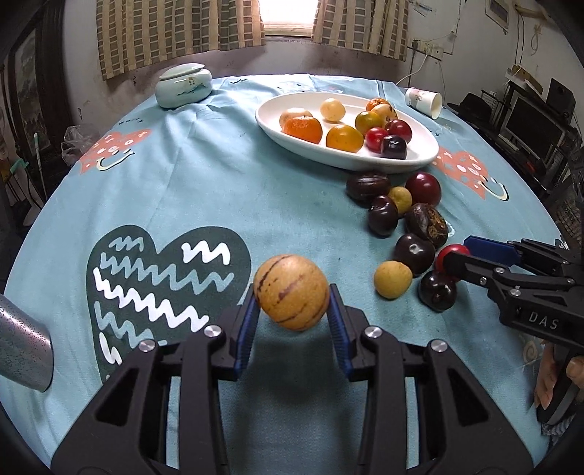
Input: To keep a tool well away from the striped yellow melon-like fruit at <291, 287>, on which side of the paper cup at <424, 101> should it wait, left or right in the image?
Output: right
Input: Turn the image a quarter turn anticlockwise: which of the red fruit at <424, 188> or the paper cup is then nearer the right-hand edge?
Output: the red fruit
Input: Suppose you stand behind the camera facing the same way. Which shoulder, left or right, is the paper cup farther from?
Output: left
Input: If the only one of the paper cup and the red fruit at <424, 188> left unmoved is the one nearest the lens, is the paper cup left unmoved?
Output: no
Input: Suppose the photo fades out column by column, beginning on the left. Is the red fruit at <424, 188> gone before the middle of the picture?
Output: no
Input: Is a left pan the correct fix for the white plate at <422, 149> being off-centre?
Output: no
